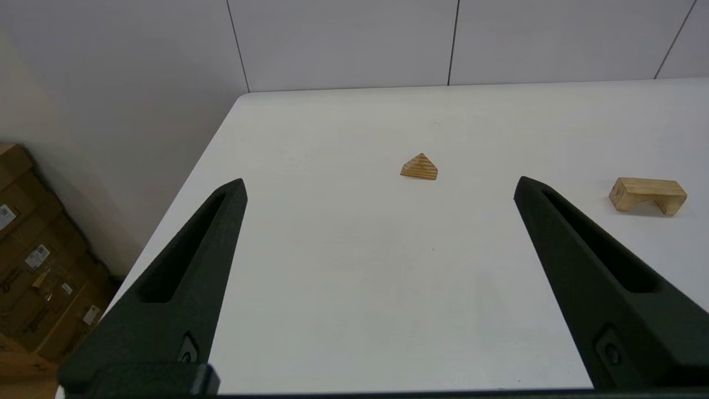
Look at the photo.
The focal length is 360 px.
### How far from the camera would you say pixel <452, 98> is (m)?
About 0.657 m.

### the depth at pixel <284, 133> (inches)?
About 23.0 in.

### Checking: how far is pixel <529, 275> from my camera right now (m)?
About 0.352 m.

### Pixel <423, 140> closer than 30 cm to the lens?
No.

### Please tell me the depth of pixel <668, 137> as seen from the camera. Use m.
About 0.532 m.

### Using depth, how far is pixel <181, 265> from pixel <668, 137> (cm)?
About 68.7 cm.

